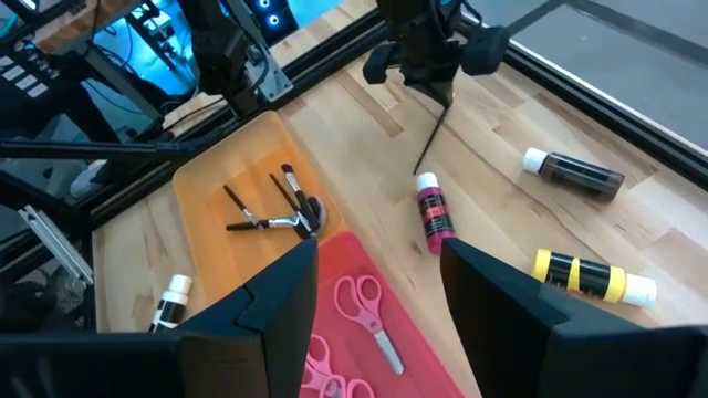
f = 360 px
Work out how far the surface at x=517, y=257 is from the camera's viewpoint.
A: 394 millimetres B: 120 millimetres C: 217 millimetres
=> A
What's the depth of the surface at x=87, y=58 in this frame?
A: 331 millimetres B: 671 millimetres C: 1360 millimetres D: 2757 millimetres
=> C
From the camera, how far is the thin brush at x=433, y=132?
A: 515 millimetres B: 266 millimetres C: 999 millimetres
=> A
